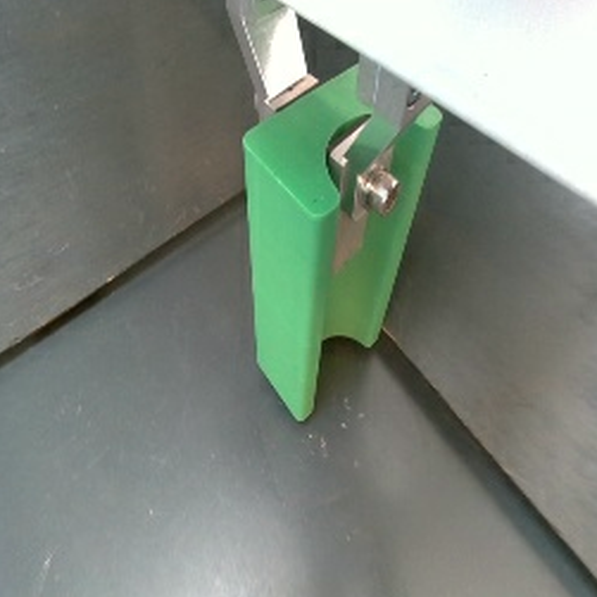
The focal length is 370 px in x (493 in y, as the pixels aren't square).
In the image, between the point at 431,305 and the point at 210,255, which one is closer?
the point at 431,305

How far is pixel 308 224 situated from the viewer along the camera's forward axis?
0.111 metres

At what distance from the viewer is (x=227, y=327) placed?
0.212m

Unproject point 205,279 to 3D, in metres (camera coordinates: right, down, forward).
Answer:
(-0.057, -0.009, 0.227)

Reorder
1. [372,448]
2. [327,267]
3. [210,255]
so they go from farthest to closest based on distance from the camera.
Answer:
1. [210,255]
2. [372,448]
3. [327,267]

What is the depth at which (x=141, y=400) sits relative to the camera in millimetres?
191

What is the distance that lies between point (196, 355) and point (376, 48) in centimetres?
15.9

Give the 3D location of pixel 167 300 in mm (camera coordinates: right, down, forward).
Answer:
(-78, 1, 219)

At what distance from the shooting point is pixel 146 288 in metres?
0.223

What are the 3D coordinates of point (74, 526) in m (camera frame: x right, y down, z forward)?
(-0.100, 0.077, 0.163)

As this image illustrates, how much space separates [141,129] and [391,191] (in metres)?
0.168

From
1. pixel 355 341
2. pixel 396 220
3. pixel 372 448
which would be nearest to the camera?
pixel 396 220

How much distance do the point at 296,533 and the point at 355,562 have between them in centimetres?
2.7

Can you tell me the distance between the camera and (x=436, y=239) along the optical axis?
0.187 metres

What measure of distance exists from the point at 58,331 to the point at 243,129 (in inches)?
5.76

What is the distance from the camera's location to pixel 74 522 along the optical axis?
0.536 feet

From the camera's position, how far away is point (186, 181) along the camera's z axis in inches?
9.12

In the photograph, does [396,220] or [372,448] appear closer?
[396,220]

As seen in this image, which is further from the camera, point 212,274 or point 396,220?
point 212,274

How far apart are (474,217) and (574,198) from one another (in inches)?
1.51

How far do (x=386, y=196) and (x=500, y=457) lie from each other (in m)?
0.114

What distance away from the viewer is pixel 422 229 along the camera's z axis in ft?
0.626

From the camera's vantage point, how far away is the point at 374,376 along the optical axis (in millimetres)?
199
